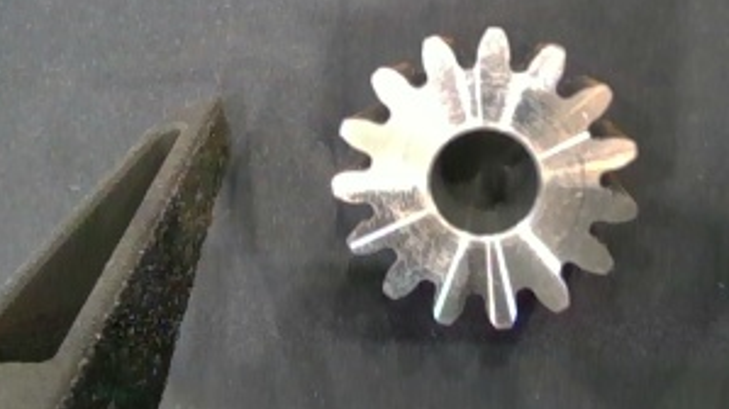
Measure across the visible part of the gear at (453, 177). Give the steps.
Real size ≈ 3.6 cm
Endpoints: (337, 177), (605, 177)
Size in the image = 605 - 337 = 268 px
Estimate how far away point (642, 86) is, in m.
0.129
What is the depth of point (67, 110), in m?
0.136
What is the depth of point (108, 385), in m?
0.082
